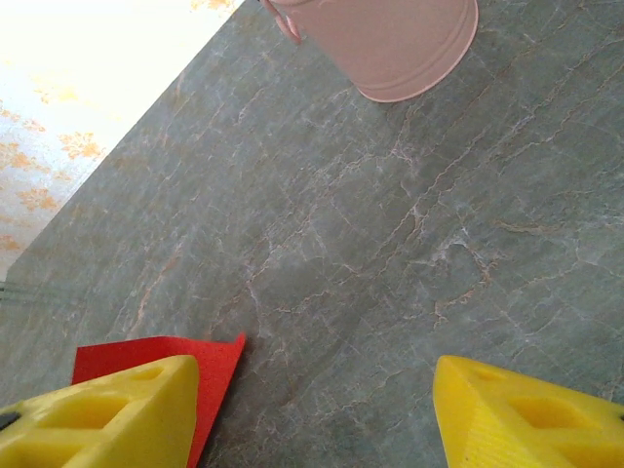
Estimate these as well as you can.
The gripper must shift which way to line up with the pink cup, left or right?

right

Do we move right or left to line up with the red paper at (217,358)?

left

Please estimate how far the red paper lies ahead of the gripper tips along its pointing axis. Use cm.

14.3

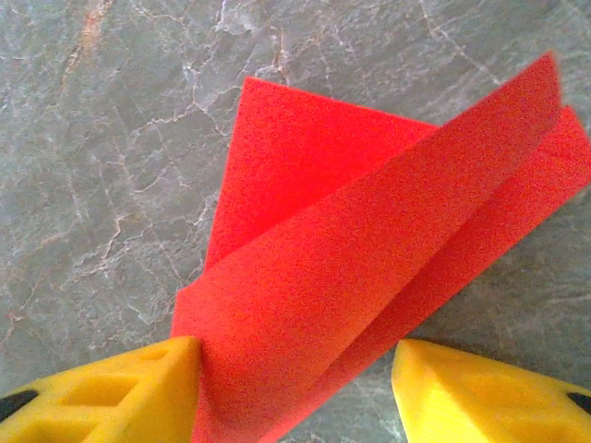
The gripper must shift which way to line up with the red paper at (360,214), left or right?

right

